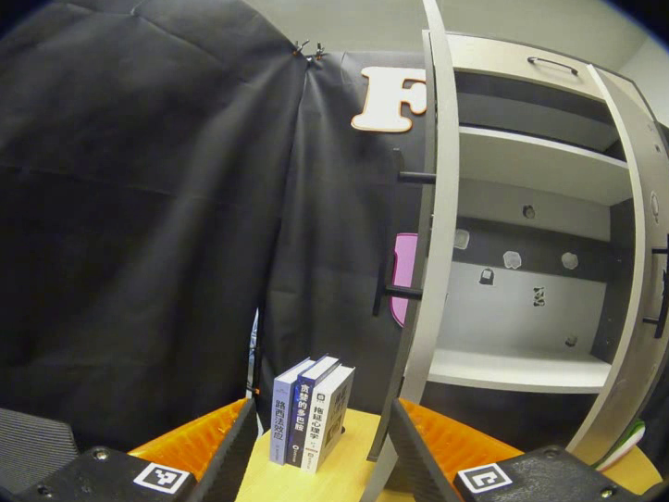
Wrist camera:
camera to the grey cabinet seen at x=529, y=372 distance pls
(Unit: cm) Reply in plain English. The grey cabinet seen at x=529, y=372 sits about 38.8 cm away.
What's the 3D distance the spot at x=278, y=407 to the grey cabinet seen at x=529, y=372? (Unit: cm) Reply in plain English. Best guess: 47.0 cm.
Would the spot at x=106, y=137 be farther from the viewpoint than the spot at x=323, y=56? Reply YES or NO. NO
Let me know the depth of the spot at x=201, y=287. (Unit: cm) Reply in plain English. Roughly 57.8 cm.
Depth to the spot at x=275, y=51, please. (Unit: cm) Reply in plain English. Estimated at 72.5 cm.
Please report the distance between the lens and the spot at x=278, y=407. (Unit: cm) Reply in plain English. Looks like 48.7 cm.
